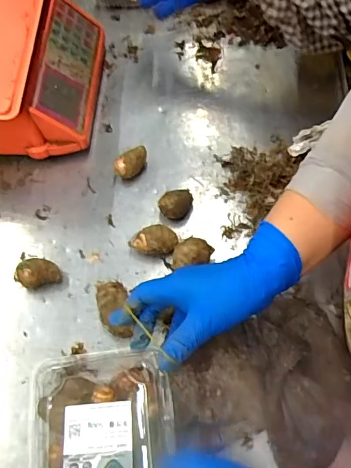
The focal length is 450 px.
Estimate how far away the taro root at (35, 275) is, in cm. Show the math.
Edge pixels: (14, 273), (62, 273)
Actual size: about 5.7 cm
Apparent size = 62 - 14 = 48 px
Depth = focal length * actual size / apparent size = 450 * 5.7 / 48 = 53.4 cm
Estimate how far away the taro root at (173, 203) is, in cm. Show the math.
Edge pixels: (157, 205), (192, 205)
Actual size: about 4.3 cm
Apparent size = 192 - 157 = 35 px
Depth = focal length * actual size / apparent size = 450 * 4.3 / 35 = 55.3 cm
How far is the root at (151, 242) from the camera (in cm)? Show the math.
Edge pixels: (129, 242), (178, 242)
Actual size: about 6.0 cm
Apparent size = 178 - 129 = 49 px
Depth = focal length * actual size / apparent size = 450 * 6.0 / 49 = 55.1 cm
